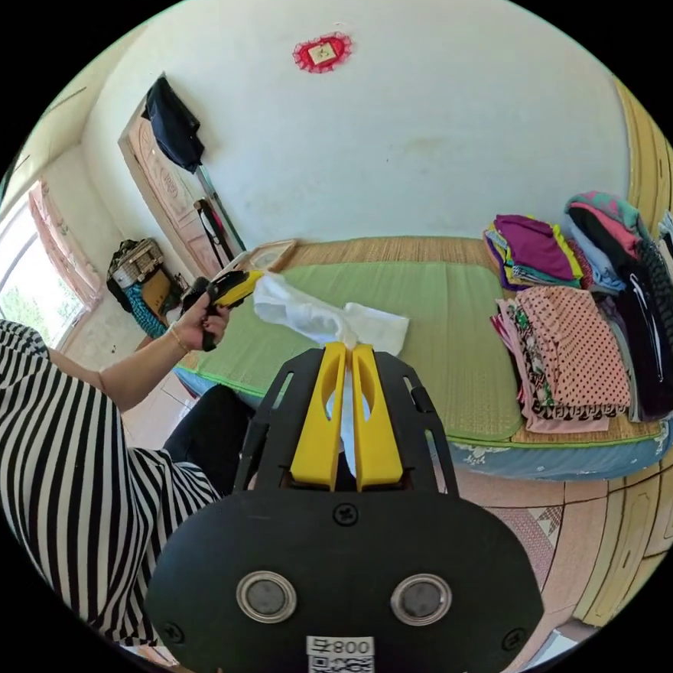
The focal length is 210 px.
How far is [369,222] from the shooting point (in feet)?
3.595

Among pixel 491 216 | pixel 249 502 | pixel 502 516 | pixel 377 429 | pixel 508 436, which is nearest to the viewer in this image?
pixel 249 502

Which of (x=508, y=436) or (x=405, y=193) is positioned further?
(x=405, y=193)

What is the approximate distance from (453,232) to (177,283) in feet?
9.267

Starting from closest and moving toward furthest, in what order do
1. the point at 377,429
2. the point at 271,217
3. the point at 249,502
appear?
the point at 249,502 < the point at 377,429 < the point at 271,217

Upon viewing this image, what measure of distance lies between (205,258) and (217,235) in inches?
25.97

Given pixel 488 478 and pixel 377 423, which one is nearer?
pixel 377 423

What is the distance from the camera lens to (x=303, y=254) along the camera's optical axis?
1260 mm

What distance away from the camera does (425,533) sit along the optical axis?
0.036 meters

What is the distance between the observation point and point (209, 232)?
1358 mm

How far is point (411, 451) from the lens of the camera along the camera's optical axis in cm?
6.2

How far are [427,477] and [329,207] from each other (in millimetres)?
1307

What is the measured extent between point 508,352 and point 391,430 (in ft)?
2.072

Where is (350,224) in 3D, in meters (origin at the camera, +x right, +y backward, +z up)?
(0.076, -1.146, 0.645)

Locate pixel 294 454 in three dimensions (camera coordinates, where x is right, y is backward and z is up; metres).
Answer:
(-0.014, -0.062, -0.038)

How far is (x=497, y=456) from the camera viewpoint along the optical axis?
14.34 inches

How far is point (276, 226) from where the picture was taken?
1.311 m

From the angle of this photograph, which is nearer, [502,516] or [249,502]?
[249,502]

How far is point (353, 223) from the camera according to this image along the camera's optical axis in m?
1.136

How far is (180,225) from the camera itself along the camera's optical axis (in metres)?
1.623

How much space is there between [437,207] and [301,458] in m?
1.196

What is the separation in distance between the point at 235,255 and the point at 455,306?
1627 mm

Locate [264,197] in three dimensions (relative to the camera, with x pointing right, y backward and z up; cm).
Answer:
(-46.0, -116.1, 87.5)
